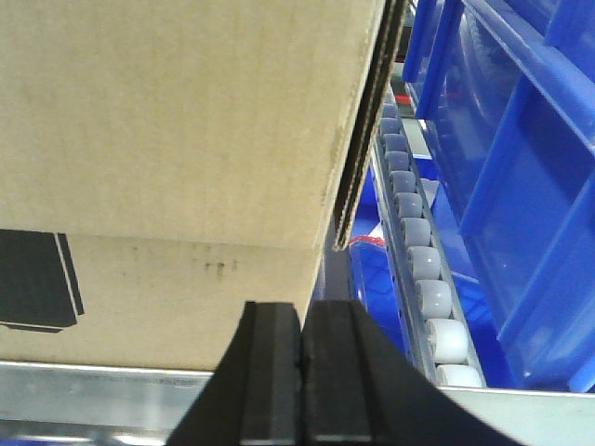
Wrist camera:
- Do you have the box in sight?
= Yes
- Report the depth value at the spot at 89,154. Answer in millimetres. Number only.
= 165
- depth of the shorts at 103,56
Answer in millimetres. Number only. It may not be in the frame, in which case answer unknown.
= unknown
